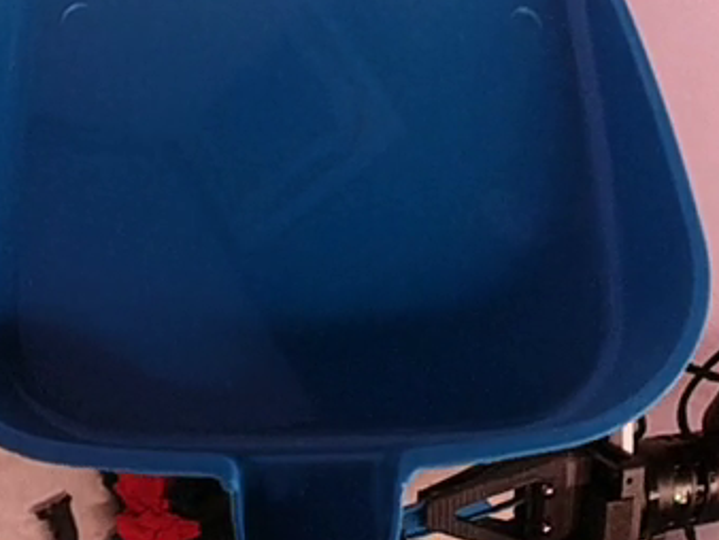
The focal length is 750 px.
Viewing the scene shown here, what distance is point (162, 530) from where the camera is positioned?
0.423 m

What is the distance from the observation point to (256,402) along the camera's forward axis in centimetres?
11.4

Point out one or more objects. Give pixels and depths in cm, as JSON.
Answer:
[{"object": "blue dustpan", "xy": [305, 224], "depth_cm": 12.3}]

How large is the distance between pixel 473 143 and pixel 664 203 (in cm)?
3.6

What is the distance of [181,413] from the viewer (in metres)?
0.112

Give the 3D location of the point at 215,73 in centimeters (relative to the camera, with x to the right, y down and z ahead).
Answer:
(-2.6, -3.5, 13.1)

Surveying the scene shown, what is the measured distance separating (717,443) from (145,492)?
34.3cm

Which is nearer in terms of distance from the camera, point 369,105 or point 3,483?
point 369,105

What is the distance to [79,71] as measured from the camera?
0.129 metres

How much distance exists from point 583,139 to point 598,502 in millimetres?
291

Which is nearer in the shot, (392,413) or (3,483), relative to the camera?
(392,413)

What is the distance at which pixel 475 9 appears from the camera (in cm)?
13.9

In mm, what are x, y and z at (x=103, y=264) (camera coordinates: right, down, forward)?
(-42, 0, 118)

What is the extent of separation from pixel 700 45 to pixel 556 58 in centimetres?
74.4

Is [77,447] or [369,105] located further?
[369,105]

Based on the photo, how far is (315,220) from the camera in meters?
0.124

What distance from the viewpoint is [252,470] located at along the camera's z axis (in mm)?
82

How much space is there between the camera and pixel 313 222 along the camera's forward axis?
124 millimetres
